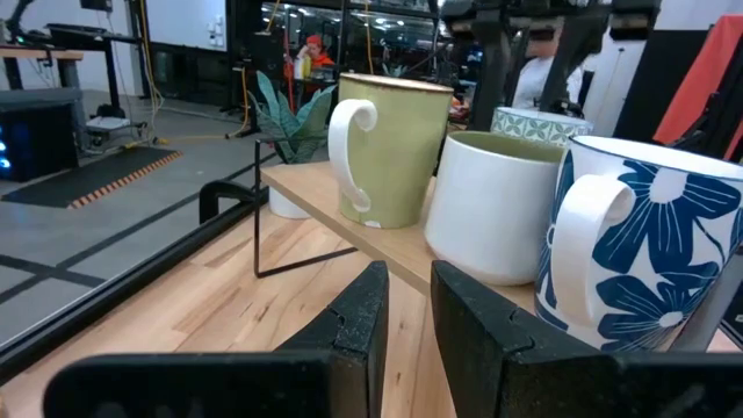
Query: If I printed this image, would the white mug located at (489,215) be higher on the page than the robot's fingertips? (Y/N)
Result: Y
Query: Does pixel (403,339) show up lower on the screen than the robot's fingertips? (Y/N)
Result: Y
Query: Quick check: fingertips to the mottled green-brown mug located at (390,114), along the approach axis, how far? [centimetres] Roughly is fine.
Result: approximately 19 centimetres
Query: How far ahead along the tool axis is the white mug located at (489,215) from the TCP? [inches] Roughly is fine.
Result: approximately 5 inches
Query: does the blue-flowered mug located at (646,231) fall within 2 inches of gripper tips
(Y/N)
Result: N
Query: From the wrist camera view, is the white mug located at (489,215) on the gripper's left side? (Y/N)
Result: N
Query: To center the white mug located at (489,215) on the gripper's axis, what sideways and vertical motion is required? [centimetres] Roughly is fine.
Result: right: 6 centimetres, then down: 3 centimetres
